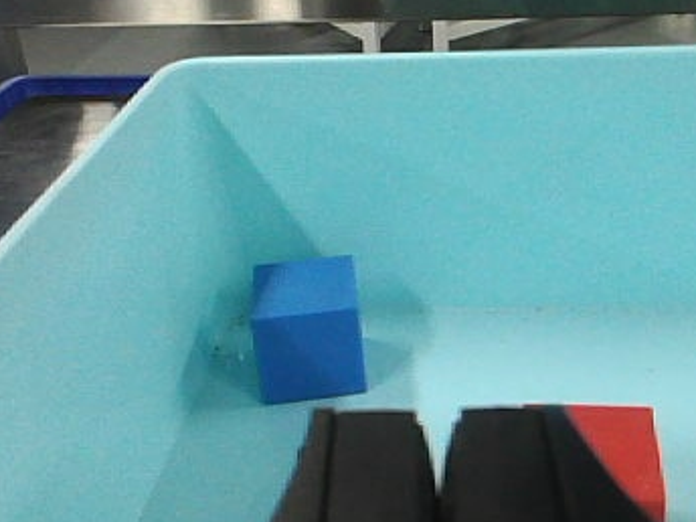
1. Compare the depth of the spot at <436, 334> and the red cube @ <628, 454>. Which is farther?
The spot at <436, 334>.
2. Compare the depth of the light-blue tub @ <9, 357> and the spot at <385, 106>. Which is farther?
The spot at <385, 106>.
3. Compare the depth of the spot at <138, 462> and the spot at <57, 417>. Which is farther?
The spot at <138, 462>.
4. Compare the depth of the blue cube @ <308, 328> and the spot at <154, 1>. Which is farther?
The spot at <154, 1>.
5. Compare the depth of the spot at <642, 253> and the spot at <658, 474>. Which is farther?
The spot at <642, 253>.
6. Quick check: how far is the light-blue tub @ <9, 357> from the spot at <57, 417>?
Roughly 0.026 metres.
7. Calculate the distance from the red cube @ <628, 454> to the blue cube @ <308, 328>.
Roughly 0.113 metres.
